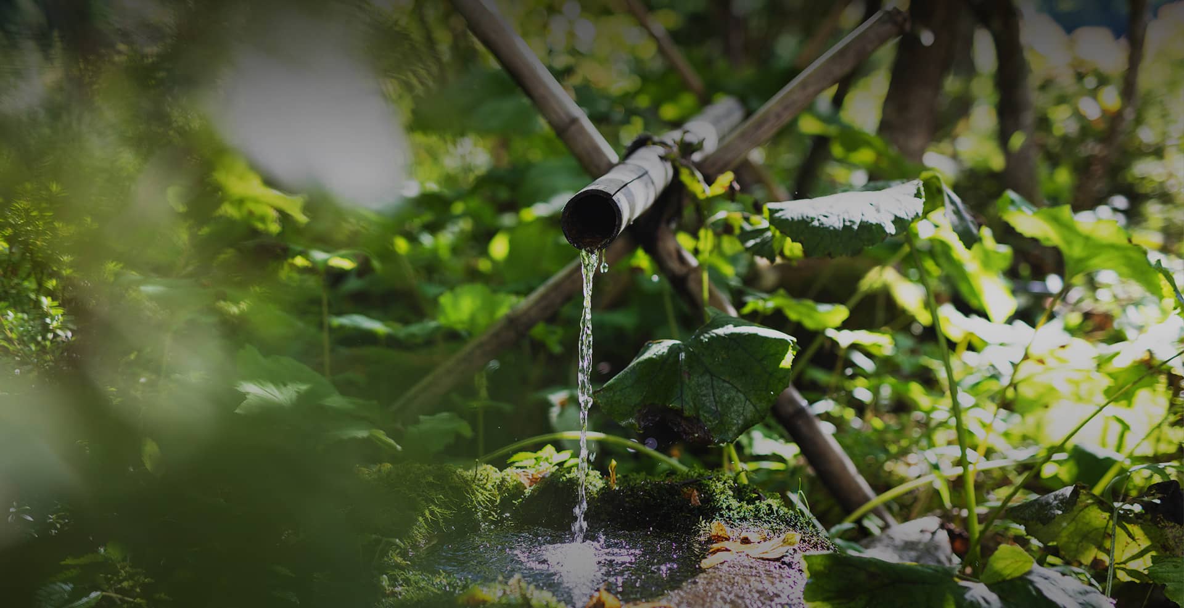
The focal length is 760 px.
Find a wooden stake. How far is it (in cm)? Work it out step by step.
Pixel: (805, 89)
Edges: (703, 172), (900, 11)
Size in the image = √((900 − 703)² + (172 − 11)²) = 254 px
Actual size ≈ 34.8 cm
Distance = focal length × actual size ÷ size in the image = 760 × 34.8 ÷ 254 = 104.1 cm
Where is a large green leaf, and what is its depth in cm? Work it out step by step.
Pixel: (702, 381)
Edges: (603, 407), (792, 357)
Size in the image = √((792 − 603)² + (407 − 357)²) = 196 px
Actual size ≈ 18.7 cm
Distance = focal length × actual size ÷ size in the image = 760 × 18.7 ÷ 196 = 72.5 cm
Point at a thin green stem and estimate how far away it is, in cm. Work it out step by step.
Pixel: (952, 401)
Edges: (909, 231), (974, 564)
Size in the image = √((974 − 909)² + (564 − 231)²) = 339 px
Actual size ≈ 36.0 cm
Distance = focal length × actual size ÷ size in the image = 760 × 36.0 ÷ 339 = 80.7 cm
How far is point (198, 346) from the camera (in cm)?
90.5
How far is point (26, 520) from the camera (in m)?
0.62
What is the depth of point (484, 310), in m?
1.11
